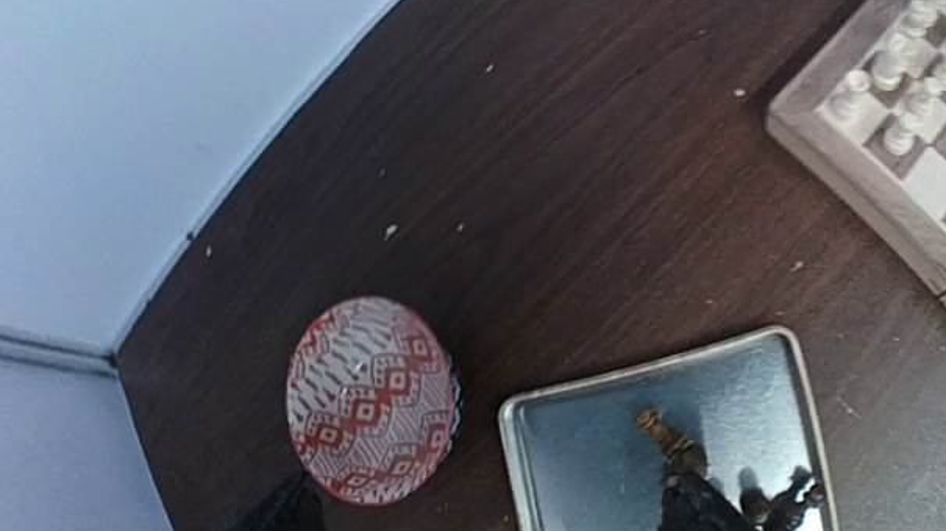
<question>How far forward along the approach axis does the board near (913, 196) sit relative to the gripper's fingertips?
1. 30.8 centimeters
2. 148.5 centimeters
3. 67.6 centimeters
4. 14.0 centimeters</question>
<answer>4</answer>
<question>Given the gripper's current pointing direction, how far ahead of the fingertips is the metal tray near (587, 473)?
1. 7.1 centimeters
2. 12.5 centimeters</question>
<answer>2</answer>
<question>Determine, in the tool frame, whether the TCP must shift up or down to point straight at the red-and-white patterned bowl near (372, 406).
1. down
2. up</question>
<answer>1</answer>
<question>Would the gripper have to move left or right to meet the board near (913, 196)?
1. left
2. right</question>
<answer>2</answer>
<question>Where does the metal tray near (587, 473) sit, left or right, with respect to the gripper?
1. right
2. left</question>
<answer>1</answer>
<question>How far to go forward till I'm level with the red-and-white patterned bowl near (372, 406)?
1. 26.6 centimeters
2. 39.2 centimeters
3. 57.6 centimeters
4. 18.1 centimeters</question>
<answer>4</answer>
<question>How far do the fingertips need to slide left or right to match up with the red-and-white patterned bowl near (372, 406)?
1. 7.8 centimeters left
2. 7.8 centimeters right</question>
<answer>1</answer>
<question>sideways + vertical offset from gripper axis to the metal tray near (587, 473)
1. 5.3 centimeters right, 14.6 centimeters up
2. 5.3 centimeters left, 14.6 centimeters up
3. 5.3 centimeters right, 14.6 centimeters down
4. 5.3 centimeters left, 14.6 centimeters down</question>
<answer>3</answer>
